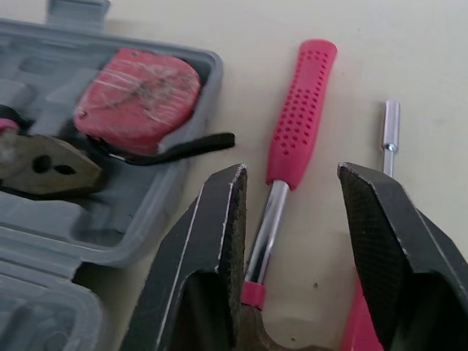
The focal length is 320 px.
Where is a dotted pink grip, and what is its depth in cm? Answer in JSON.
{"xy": [294, 139], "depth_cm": 15.6}
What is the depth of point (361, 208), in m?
0.081
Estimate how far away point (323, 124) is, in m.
0.179
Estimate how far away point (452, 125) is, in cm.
17.7
